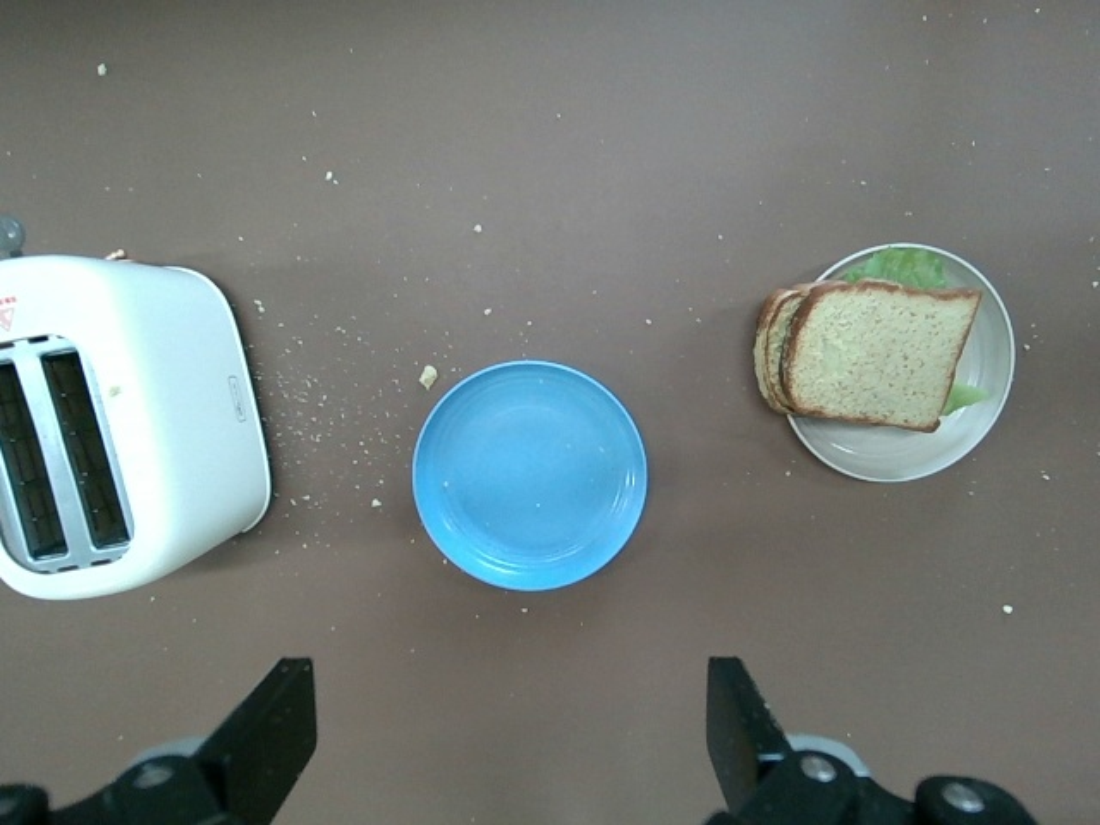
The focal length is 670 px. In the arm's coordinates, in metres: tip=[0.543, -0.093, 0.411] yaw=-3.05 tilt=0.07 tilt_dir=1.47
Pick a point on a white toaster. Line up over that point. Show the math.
White toaster: at (134, 468)
Spot straight below the gripper: (550, 416)
Offset right in the picture ≈ -0.259 m
Offset up in the picture ≈ -0.004 m
Picture right, in the arm's axes = (cos(yaw), sin(yaw)) = (cos(-3.05), sin(-3.05)) = (-0.996, -0.091)
Picture up, in the arm's axes = (-sin(yaw), cos(yaw)) = (0.091, -0.996)
Move = offset right · picture right + offset up · picture up = -0.259 · (-0.996, -0.091) + (-0.004) · (0.091, -0.996) = (0.258, 0.028) m
Goal = tip + move = (0.543, -0.093) + (0.258, 0.028) = (0.801, -0.065) m
Distance to move = √(0.258² + 0.028²) = 0.260 m
Already lined up (within 0.02 m)? 0.260 ≥ 0.02, so no
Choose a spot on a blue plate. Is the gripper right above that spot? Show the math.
Blue plate: at (528, 463)
Spot straight below the gripper: (550, 416)
Offset right in the picture ≈ -0.020 m
Offset up in the picture ≈ -0.040 m
Picture right, in the arm's axes = (cos(yaw), sin(yaw)) = (cos(-3.05), sin(-3.05)) = (-0.996, -0.091)
Picture up, in the arm's axes = (-sin(yaw), cos(yaw)) = (0.091, -0.996)
Move = offset right · picture right + offset up · picture up = -0.020 · (-0.996, -0.091) + (-0.040) · (0.091, -0.996) = (0.016, 0.042) m
Goal = tip + move = (0.543, -0.093) + (0.016, 0.042) = (0.559, -0.051) m
Distance to move = √(0.016² + 0.042²) = 0.045 m
Lined up (within 0.02 m)? 0.045 ≥ 0.02, so no
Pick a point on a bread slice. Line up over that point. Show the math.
Bread slice: at (872, 348)
Spot straight below the gripper: (550, 416)
Offset right in the picture ≈ 0.245 m
Offset up in the picture ≈ 0.057 m
Picture right, in the arm's axes = (cos(yaw), sin(yaw)) = (cos(-3.05), sin(-3.05)) = (-0.996, -0.091)
Picture up, in the arm's axes = (-sin(yaw), cos(yaw)) = (0.091, -0.996)
Move = offset right · picture right + offset up · picture up = 0.245 · (-0.996, -0.091) + 0.057 · (0.091, -0.996) = (-0.239, -0.079) m
Goal = tip + move = (0.543, -0.093) + (-0.239, -0.079) = (0.304, -0.172) m
Distance to move = √((-0.239)² + (-0.079)²) = 0.252 m
Already lined up (within 0.02 m)? 0.252 ≥ 0.02, so no
